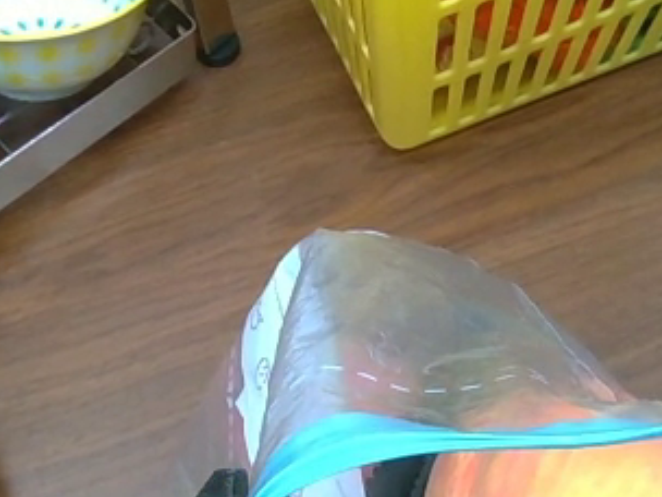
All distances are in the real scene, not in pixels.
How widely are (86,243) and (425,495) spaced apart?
0.230 metres

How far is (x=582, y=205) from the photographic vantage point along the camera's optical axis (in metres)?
0.409

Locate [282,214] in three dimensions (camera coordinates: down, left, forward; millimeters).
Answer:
(-15, 24, 412)

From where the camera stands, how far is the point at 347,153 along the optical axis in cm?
42.6

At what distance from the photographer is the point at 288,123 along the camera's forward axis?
43.5 centimetres

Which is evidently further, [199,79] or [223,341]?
[199,79]

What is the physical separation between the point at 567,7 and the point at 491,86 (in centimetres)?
4.7

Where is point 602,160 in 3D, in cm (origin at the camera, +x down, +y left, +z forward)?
(-4.1, -12.9, 41.9)

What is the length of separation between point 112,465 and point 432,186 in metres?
0.198

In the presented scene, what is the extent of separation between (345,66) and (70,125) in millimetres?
143

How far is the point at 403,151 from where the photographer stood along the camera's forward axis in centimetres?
42.5

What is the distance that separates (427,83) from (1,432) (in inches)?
9.45

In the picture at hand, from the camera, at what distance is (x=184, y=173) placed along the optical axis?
42.4cm

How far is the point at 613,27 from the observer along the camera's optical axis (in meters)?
0.384

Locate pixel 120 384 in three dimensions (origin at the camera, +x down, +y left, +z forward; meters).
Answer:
(0.062, 0.095, 0.377)

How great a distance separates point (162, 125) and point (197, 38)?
46 millimetres

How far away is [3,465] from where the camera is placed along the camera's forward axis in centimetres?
36.2

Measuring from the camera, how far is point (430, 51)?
33.9cm

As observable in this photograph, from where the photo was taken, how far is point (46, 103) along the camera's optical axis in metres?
0.408
